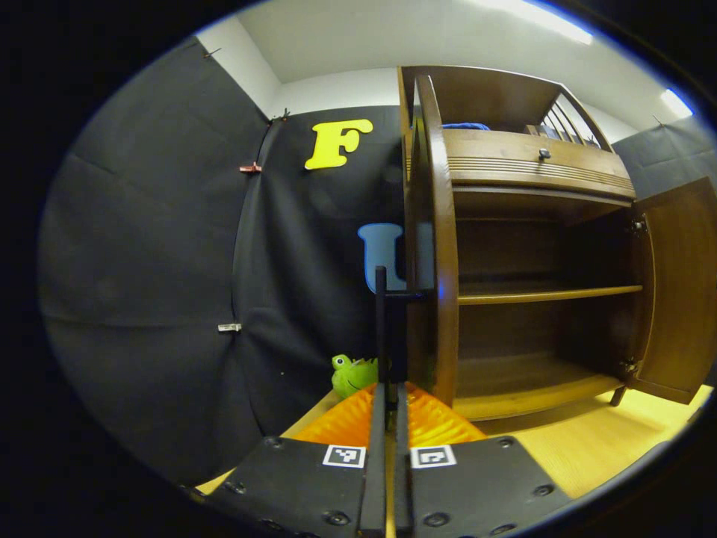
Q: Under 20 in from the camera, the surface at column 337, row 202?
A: no
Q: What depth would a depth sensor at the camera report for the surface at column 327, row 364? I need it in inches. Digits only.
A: 33.2
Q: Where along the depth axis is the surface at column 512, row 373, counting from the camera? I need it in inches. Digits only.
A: 20.9
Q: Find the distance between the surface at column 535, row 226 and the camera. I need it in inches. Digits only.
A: 24.2
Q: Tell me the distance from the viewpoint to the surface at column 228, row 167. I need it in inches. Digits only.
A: 31.0
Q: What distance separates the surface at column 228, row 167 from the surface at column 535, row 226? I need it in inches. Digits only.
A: 45.8
